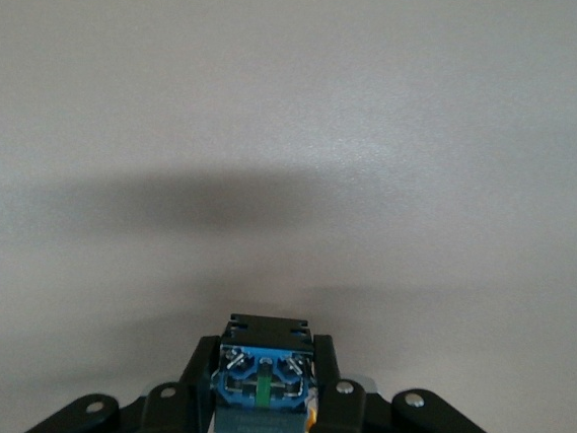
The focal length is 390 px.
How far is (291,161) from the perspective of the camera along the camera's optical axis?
0.184 metres

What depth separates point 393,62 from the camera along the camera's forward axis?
0.181 m

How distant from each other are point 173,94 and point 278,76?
0.049 m

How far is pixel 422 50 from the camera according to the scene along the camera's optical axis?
0.593 feet

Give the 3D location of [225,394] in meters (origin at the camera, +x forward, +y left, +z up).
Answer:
(0.137, 0.022, -0.062)

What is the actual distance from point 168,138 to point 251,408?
12.0 centimetres

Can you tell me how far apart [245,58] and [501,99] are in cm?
12.2

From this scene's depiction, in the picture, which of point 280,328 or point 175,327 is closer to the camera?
point 280,328

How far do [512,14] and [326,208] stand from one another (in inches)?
4.94

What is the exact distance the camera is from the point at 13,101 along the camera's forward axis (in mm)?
179

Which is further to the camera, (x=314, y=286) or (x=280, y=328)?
(x=314, y=286)

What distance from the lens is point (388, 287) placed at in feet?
0.628

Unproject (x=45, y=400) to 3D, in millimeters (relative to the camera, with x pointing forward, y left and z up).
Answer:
(193, 120, -91)

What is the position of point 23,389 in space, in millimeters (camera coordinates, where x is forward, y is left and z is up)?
(192, 130, -85)

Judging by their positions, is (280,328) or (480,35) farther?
(480,35)

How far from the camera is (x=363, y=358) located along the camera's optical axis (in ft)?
0.638

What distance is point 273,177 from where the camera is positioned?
0.185 metres

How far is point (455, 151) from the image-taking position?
18.6cm

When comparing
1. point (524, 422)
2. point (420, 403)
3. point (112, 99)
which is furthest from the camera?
point (524, 422)

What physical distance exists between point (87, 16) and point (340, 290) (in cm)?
17.2

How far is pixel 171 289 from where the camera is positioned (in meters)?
0.189

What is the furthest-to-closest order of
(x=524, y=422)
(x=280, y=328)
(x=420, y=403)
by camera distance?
(x=524, y=422)
(x=280, y=328)
(x=420, y=403)
